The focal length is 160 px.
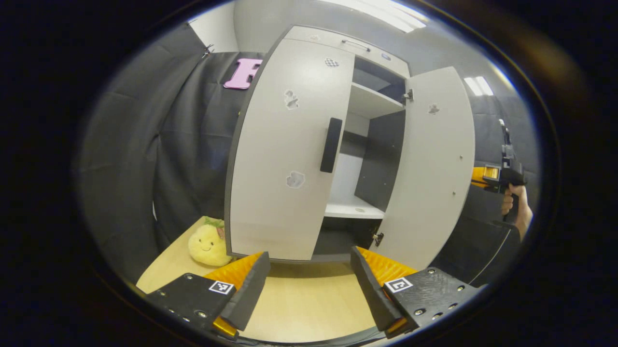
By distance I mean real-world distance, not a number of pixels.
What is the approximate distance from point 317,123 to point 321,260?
50.8cm

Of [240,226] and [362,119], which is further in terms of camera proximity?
[362,119]

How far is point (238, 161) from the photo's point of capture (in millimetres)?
357

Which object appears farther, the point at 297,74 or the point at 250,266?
the point at 297,74

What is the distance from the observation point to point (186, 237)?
49.6cm

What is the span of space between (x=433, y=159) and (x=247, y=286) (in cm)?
47.4

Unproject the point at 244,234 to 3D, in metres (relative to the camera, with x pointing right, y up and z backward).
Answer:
(-0.186, -0.199, -0.398)

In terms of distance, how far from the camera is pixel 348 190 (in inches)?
29.60

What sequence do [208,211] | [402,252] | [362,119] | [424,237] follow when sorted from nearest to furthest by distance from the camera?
[424,237] < [402,252] < [362,119] < [208,211]

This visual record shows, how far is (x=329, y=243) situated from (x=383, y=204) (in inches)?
11.48

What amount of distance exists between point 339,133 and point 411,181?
281 mm

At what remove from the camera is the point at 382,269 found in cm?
9.1

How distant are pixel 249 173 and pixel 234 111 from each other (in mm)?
662

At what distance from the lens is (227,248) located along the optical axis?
0.395 meters

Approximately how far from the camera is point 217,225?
0.475 metres

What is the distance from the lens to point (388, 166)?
1.722ft

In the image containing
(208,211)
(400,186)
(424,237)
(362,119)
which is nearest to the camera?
(424,237)

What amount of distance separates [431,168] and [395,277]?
1.258 ft

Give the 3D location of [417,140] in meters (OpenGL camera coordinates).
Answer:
(0.342, 0.125, -0.379)

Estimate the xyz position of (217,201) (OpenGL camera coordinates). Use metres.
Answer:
(-0.538, -0.178, -0.809)

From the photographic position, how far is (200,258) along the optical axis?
0.369 m

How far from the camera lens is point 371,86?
1.857 ft

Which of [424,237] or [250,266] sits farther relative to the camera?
[424,237]
